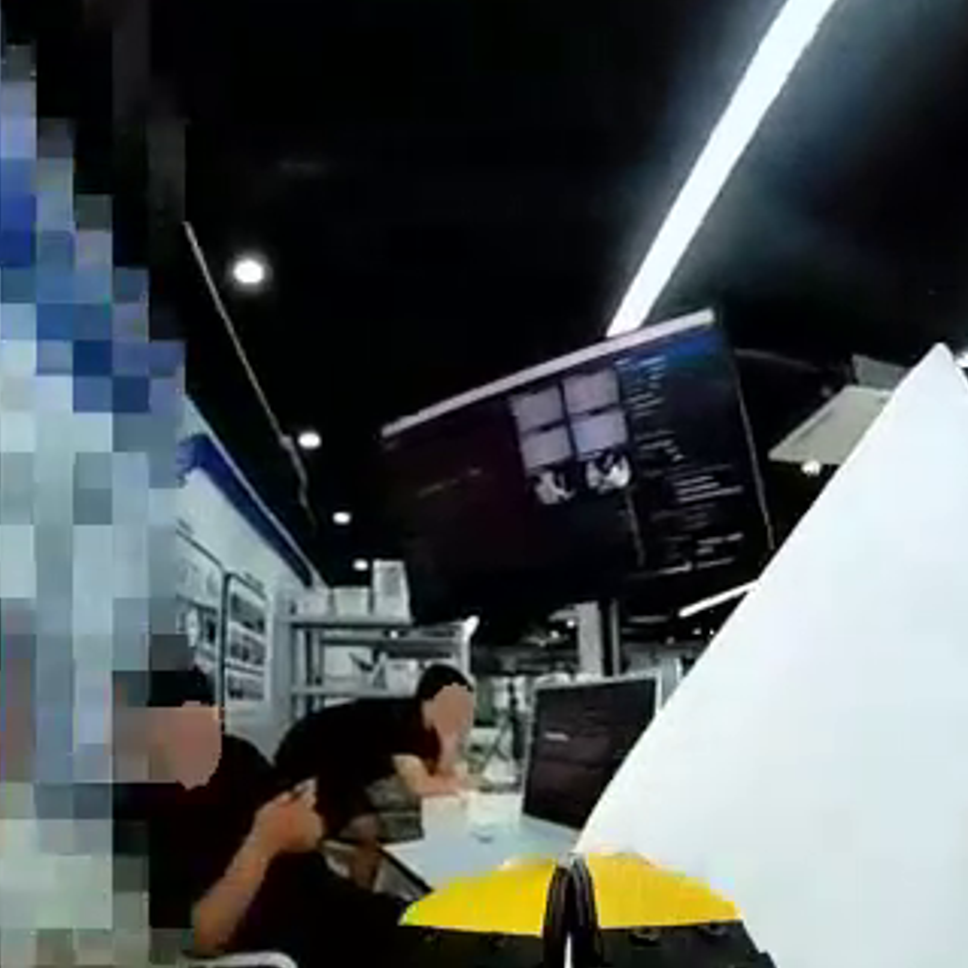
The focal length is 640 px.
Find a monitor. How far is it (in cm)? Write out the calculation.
Location: (587, 477)
Edge pixels: (546, 365), (599, 599)
Size in pixels = sqrt((599 - 546)^2 + (599 - 365)^2) = 240 px
Physical size ≈ 34.3 cm
Distance = focal length * physical size / size in pixels = 640 * 34.3 / 240 = 91.5 cm
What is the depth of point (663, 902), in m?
0.09
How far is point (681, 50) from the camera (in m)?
1.49
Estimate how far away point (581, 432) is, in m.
0.87
